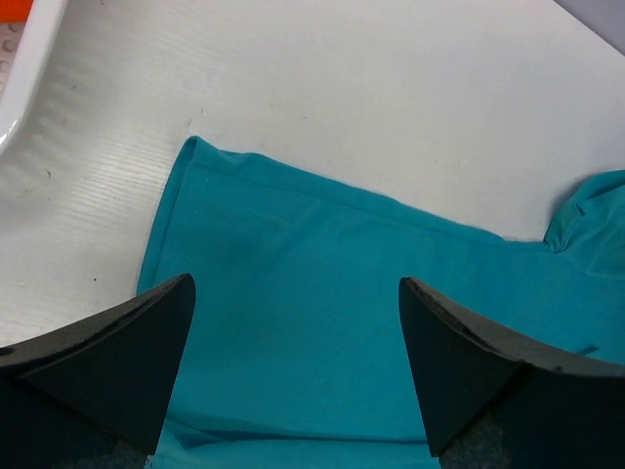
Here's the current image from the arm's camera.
Prompt: Need depth of the point at (594, 84) from the camera.
Response: Its depth is about 0.415m.

Prompt: Is the point at (516, 275) nearer than 0.9m to the camera or not? Reply YES or NO.
Response: YES.

Prompt: How far does the point at (285, 247) lie from the point of view of this shot?
Response: Close to 0.288m.

